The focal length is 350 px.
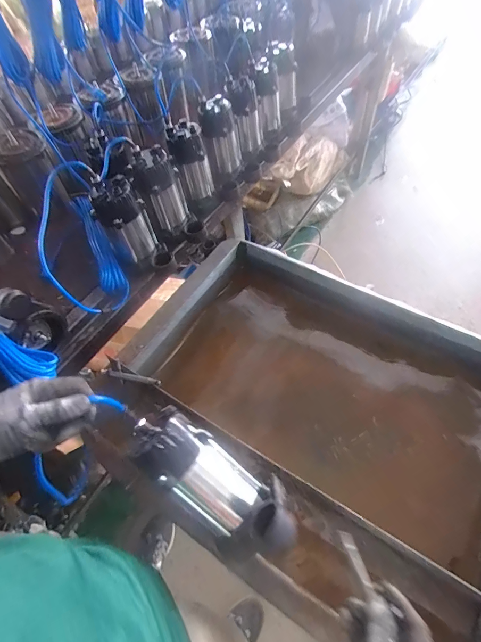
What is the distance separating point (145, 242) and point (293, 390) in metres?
0.502

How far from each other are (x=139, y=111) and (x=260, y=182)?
2.809 feet

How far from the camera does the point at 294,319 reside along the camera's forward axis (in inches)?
34.58

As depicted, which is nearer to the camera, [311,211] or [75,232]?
[75,232]

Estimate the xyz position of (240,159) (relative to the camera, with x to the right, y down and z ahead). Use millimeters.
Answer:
(-1, -460, 998)

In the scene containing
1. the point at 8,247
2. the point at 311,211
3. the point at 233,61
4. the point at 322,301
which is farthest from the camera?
the point at 311,211

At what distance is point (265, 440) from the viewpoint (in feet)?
2.702

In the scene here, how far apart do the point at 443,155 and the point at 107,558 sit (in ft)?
8.266

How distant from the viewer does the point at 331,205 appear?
6.337ft

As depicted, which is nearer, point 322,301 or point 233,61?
point 322,301

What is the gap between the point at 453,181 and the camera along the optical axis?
1949 mm

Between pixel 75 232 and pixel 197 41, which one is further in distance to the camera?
pixel 197 41

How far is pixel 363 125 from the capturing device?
181.6 centimetres

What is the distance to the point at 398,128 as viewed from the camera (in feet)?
7.226

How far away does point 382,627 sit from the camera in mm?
367

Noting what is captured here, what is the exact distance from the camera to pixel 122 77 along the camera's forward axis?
3.182ft

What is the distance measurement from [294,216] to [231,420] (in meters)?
1.264

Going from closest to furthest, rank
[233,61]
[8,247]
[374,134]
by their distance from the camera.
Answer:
1. [8,247]
2. [233,61]
3. [374,134]

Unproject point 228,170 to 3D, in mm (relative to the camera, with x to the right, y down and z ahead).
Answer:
(-33, -419, 970)

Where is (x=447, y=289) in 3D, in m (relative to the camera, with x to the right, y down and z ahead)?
(0.973, -0.146, 1.640)

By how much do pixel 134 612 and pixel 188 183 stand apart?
0.825 metres

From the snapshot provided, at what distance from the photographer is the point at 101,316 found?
773 mm

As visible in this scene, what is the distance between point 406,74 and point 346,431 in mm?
2384
